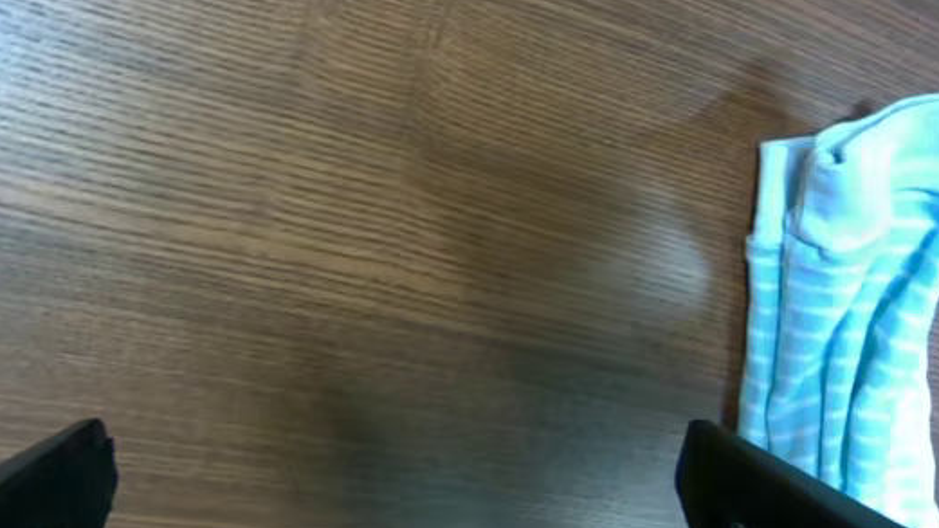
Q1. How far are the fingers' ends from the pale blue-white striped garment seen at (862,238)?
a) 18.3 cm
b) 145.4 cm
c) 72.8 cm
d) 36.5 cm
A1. a

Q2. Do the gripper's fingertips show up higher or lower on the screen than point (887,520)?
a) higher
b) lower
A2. a

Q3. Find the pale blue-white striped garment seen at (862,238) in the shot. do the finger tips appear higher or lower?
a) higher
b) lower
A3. b

